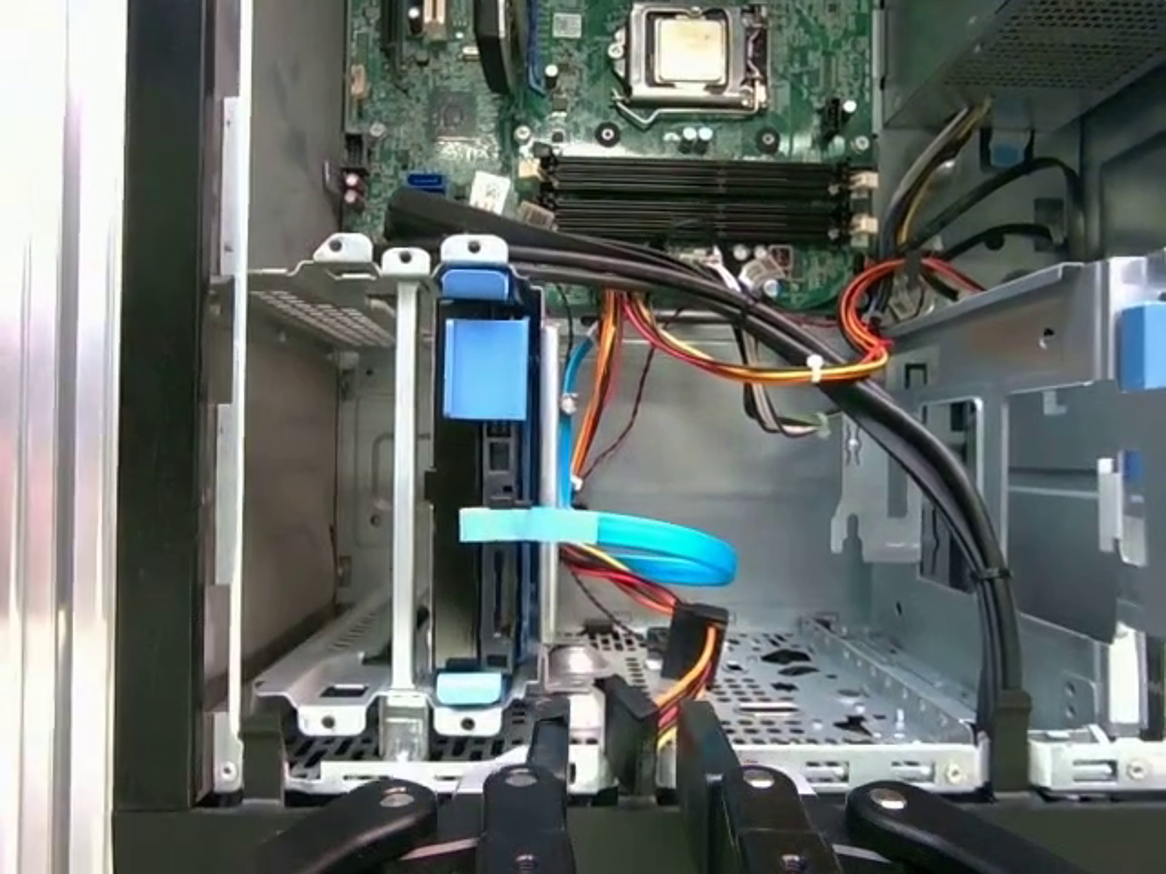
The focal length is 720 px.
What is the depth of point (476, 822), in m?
0.106
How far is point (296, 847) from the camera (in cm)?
9.4
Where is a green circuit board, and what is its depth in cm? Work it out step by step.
Location: (423, 108)
Opposite edges: (347, 119), (871, 119)
Size in the image = 871 - 347 = 524 px
Actual size ~ 24.4 cm
Depth = focal length * actual size / size in the image = 720 * 24.4 / 524 = 33.5 cm
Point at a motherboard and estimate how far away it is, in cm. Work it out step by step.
Location: (669, 126)
Opposite edges: (347, 156), (873, 156)
Size in the image = 873 - 347 = 526 px
Actual size ~ 24.3 cm
Depth = focal length * actual size / size in the image = 720 * 24.3 / 526 = 33.3 cm
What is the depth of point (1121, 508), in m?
0.183
